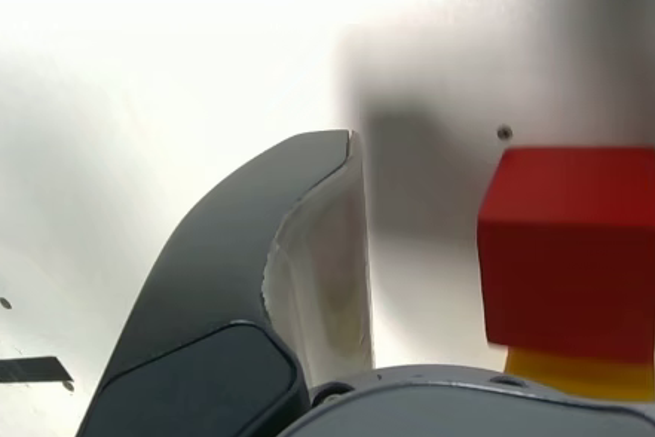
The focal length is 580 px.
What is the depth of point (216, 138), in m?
0.21
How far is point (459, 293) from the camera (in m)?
0.20
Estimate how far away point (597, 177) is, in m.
0.14
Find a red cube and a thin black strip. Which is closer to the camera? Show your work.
Red cube: at (572, 216), depth ~ 13.1 cm
Thin black strip: at (37, 369), depth ~ 35.9 cm
Compare the depths: 13.1 < 35.9
Closer: red cube
